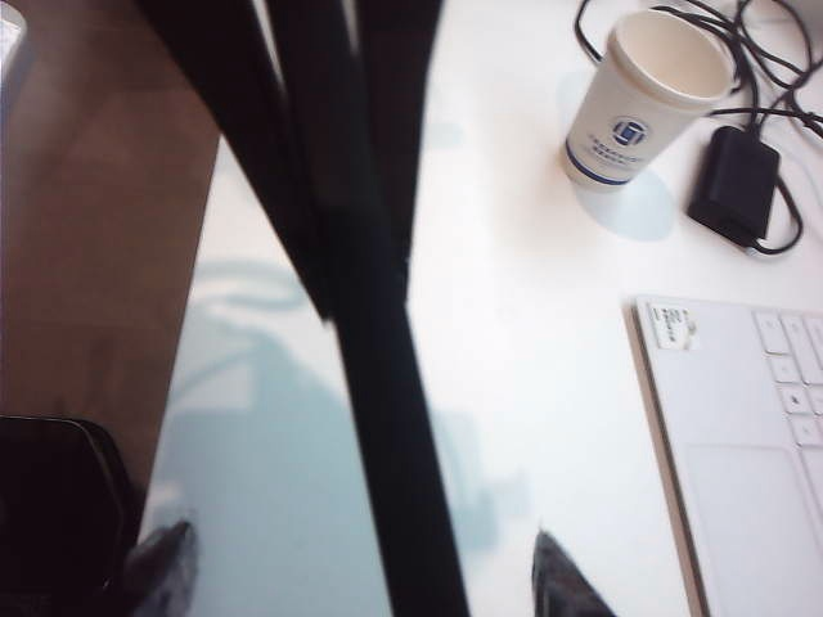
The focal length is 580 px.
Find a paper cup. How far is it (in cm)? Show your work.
Location: (624, 112)
Edges: (602, 63), (671, 141)
Size in pixels = √((671 − 602)² + (141 − 63)²) = 104 px
Real size ≈ 6.2 cm
Depth = focal length × real size ÷ size in pixels = 580 × 6.2 ÷ 104 = 34.6 cm
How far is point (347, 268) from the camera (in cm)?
7.5
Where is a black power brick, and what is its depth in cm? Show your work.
Location: (733, 196)
Edges: (700, 175), (771, 197)
Size in pixels = √((771 − 700)² + (197 − 175)²) = 74 px
Real size ≈ 5.0 cm
Depth = focal length × real size ÷ size in pixels = 580 × 5.0 ÷ 74 = 39.2 cm
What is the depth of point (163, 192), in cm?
122.0
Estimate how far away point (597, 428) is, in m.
0.317
